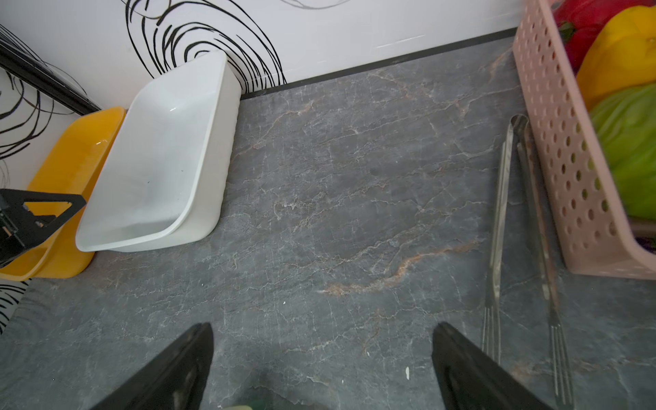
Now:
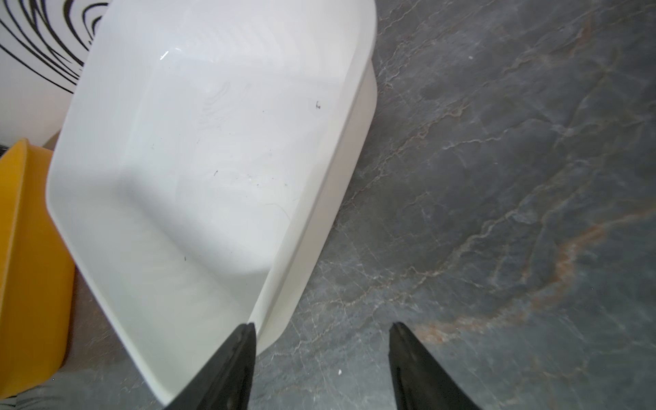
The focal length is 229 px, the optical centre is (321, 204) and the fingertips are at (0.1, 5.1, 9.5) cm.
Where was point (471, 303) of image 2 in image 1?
[359, 278]
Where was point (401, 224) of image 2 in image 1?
[340, 232]
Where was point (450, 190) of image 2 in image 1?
[367, 221]
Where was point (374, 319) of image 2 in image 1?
[311, 277]
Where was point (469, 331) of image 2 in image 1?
[354, 292]
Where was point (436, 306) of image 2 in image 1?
[343, 277]
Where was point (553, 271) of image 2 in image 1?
[397, 270]
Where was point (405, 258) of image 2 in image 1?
[336, 249]
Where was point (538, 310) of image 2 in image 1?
[386, 287]
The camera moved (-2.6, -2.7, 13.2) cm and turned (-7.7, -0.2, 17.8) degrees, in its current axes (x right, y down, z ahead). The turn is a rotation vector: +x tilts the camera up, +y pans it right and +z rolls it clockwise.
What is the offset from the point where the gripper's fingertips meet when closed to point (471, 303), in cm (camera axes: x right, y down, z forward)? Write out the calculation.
Same point in image 1: (359, 278)
Lens distortion: small
With the camera's turn undone = (359, 278) rotated by (7.7, 0.2, -17.8) degrees = (374, 231)
Parallax in x = 374 - 471 = -97 px
Pixels from centre = 374 - 321 = 53 px
Depth = (focal length * move right - pixels from centre * move ahead) / parallax = (229 * (-2.6) - 53 * 13.2) / (-97) = (-595.4 - 699.6) / (-97) = -1295 / (-97) = 13.4 cm
Right of the camera ≈ 8.8 cm
Down from the camera ≈ 5.5 cm
From the fingertips = (right, down, depth) - fingertips = (8.8, 5.5, 13.4) - (0.1, 5.1, 9.5) = (8.7, 0.4, 3.9) cm
Between the fingers? no
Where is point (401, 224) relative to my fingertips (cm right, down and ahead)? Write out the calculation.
Same point in image 1: (340, 232)
Lens distortion: small
With the camera's turn undone = (340, 232) rotated by (7.7, 0.2, -17.8) degrees = (344, 194)
Parallax in x = 344 - 401 = -57 px
Pixels from centre = 344 - 321 = 23 px
Depth = (focal length * move right - pixels from centre * move ahead) / parallax = (229 * (-2.6) - 23 * 13.2) / (-57) = (-595.4 - 303.6) / (-57) = -899 / (-57) = 15.8 cm
Right of the camera = (x - centre x) * depth / focal length = (401 - 321) * 15.8 / 229 = 5.5 cm
Down from the camera = (y - centre y) * depth / focal length = (224 - 204) * 15.8 / 229 = 1.4 cm
From the fingertips = (right, down, depth) - fingertips = (5.5, 1.4, 15.8) - (0.1, 5.1, 9.5) = (5.4, -3.7, 6.3) cm
Between the fingers? no
